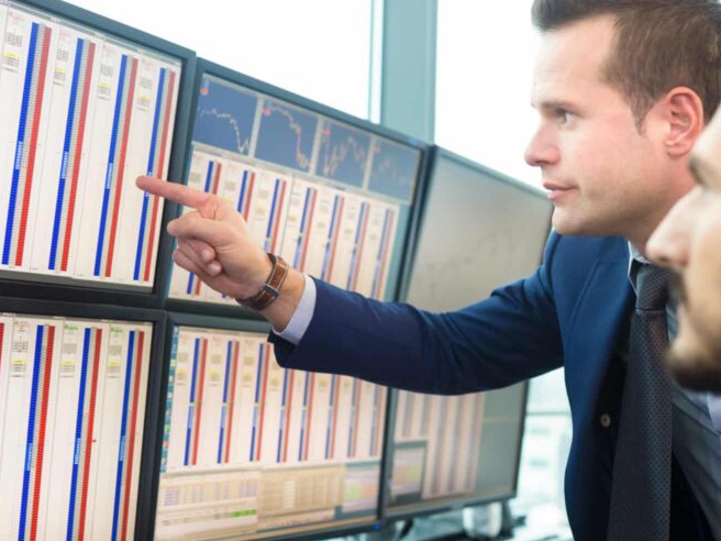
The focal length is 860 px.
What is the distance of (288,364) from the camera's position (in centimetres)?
128

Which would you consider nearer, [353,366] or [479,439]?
[353,366]

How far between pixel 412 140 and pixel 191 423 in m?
0.67

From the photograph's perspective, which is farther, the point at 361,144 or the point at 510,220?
the point at 510,220

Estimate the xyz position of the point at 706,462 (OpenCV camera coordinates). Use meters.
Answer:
(0.51, 0.28, 1.24)

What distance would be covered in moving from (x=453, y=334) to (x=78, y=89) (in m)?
0.73

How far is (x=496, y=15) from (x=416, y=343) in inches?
68.2

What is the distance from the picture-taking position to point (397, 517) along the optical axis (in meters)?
1.62

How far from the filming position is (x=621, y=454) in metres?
1.22

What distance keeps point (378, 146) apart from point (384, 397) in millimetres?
455

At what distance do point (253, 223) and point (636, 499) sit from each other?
695 mm

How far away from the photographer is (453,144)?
2478mm

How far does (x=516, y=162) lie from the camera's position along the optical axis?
275 cm

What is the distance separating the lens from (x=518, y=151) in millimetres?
2803

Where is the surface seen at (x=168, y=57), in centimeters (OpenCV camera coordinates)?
(-26, -29, 118)

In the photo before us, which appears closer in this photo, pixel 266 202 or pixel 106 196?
pixel 106 196

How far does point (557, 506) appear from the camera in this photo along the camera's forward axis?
2414 millimetres

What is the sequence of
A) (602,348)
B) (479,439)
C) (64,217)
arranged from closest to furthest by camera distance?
(64,217)
(602,348)
(479,439)

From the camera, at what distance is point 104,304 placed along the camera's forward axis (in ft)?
3.75

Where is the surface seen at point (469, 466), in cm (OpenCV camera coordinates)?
(24, 42, 184)

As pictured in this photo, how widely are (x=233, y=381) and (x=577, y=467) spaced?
0.54 meters

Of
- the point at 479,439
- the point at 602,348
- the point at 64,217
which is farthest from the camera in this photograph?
the point at 479,439

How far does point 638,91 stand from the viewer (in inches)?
48.9
